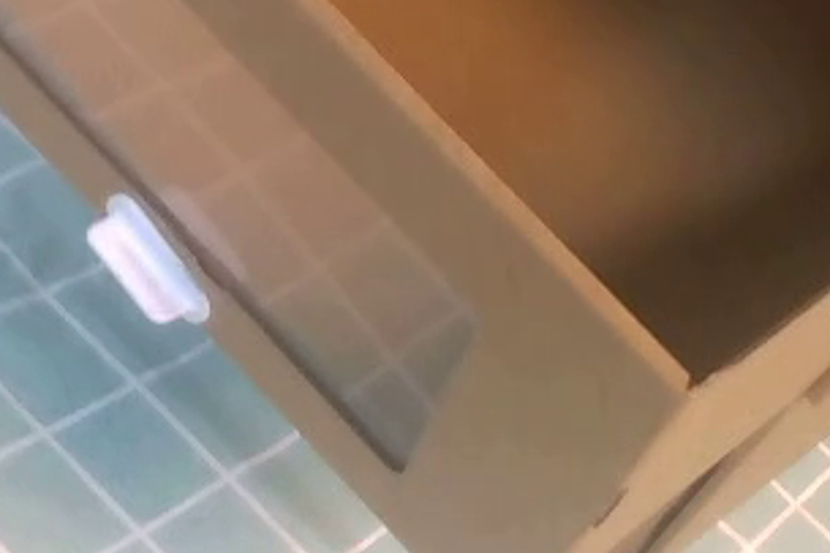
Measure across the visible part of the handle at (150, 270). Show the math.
Physical size ≈ 3.5 cm
Endpoints: (106, 213), (192, 323)
Apparent size = √((192 − 106)² + (323 − 213)²) = 140 px
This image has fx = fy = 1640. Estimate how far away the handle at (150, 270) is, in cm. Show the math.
Distance from the camera = focal length × physical size / apparent size = 1640 × 3.5 / 140 = 41.0 cm
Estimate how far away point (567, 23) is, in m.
0.576
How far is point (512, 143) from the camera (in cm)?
53.7
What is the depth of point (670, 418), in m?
0.326
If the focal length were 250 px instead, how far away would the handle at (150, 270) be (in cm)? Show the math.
Distance from the camera = focal length × physical size / apparent size = 250 × 3.5 / 140 = 6.2 cm
